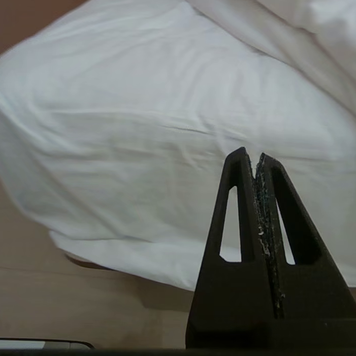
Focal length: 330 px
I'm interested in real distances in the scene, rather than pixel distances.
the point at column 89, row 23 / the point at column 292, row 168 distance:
0.397 metres.
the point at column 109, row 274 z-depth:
0.852 metres.
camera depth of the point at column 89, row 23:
0.543 metres.
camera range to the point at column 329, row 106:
0.342 metres.
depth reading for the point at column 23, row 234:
0.979 metres.
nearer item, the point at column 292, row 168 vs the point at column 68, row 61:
The point at column 292, row 168.
